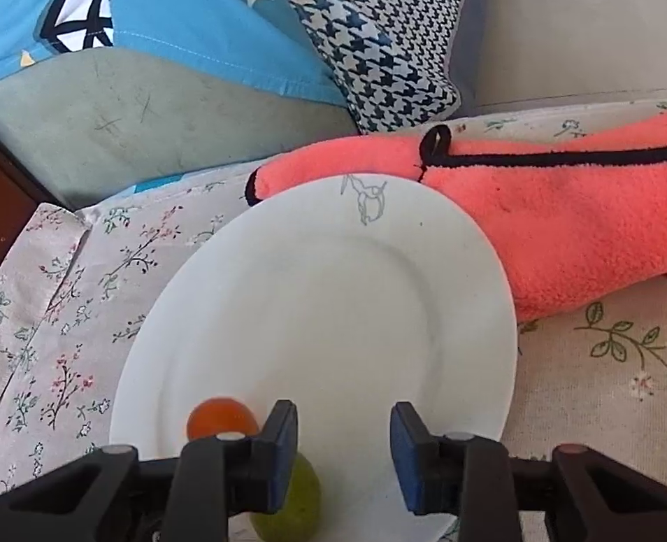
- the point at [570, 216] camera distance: 17.8 centimetres
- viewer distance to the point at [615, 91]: 70.0 centimetres
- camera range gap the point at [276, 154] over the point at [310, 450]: 17.4 centimetres
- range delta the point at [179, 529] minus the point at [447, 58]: -56.2 centimetres
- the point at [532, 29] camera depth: 89.1 centimetres
